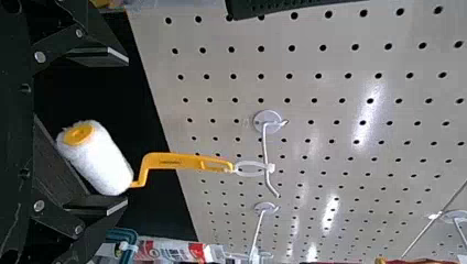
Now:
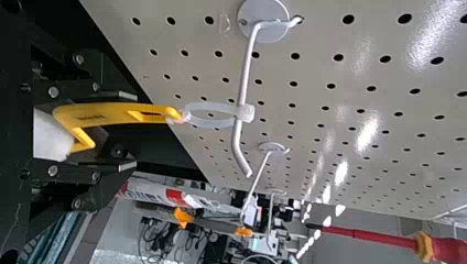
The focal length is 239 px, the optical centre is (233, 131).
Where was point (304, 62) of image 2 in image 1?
[289, 143]
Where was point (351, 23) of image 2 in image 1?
[312, 124]
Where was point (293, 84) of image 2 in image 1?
[282, 157]
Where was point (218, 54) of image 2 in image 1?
[237, 139]
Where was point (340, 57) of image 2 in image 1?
[309, 140]
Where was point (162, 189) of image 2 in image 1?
[184, 244]
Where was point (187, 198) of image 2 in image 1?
[206, 250]
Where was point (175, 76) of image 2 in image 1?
[204, 153]
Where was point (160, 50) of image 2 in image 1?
[198, 137]
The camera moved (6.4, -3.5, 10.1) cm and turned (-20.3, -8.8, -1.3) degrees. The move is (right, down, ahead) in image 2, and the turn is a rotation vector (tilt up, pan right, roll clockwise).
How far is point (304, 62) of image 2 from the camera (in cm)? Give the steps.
Match in image 1: (289, 143)
Lens distortion: small
Without the rotation = (289, 143) rotated by (20.3, 8.8, 1.3) degrees = (334, 56)
Parallax in x = 334 - 304 = 30 px
Pixels from centre = 334 - 233 = 101 px
Depth = (focal length × move right - pixels from centre × move ahead) / parallax = (239 × 6.4 - 101 × 10.1) / 30 = (1529.6 - 1020.1) / 30 = 509.5 / 30 = 17.0 cm
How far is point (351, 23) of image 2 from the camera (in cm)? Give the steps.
Match in image 1: (312, 124)
Lens distortion: small
Without the rotation = (312, 124) rotated by (20.3, 8.8, 1.3) degrees = (365, 33)
Parallax in x = 365 - 351 = 14 px
Pixels from centre = 365 - 233 = 132 px
Depth = (focal length × move right - pixels from centre × move ahead) / parallax = (239 × 6.4 - 132 × 10.1) / 14 = (1529.6 - 1333.2) / 14 = 196.4 / 14 = 14.0 cm
